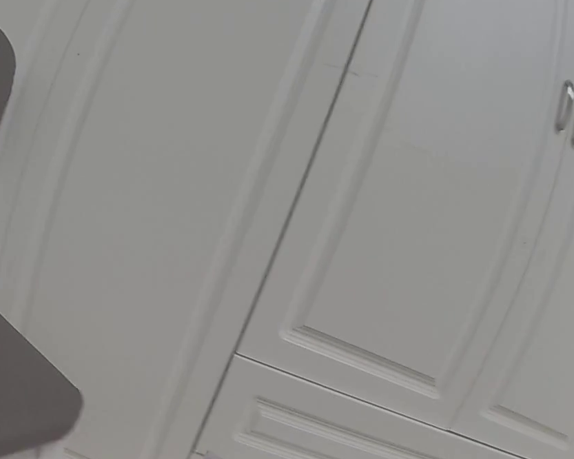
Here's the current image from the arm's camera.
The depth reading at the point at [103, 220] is 47 cm.
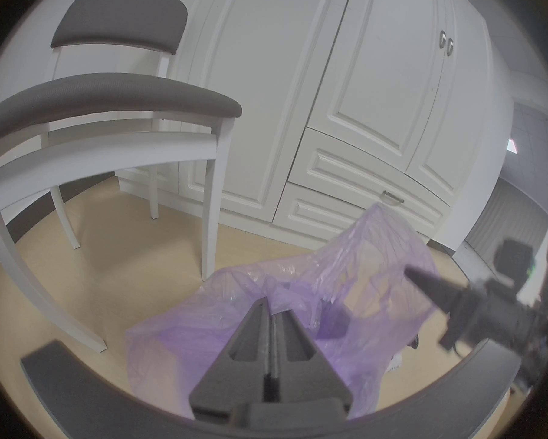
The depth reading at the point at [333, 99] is 37 cm.
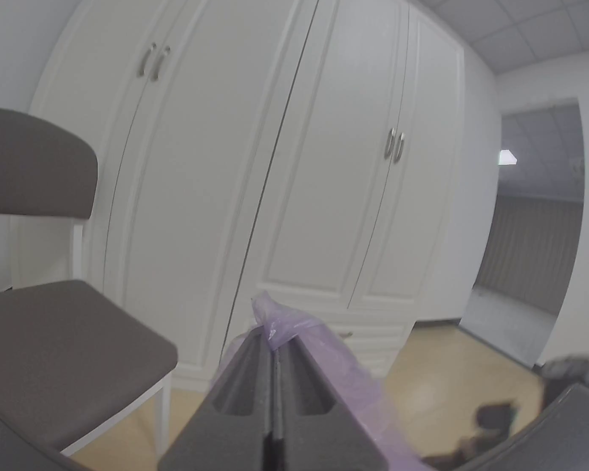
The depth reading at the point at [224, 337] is 65 cm.
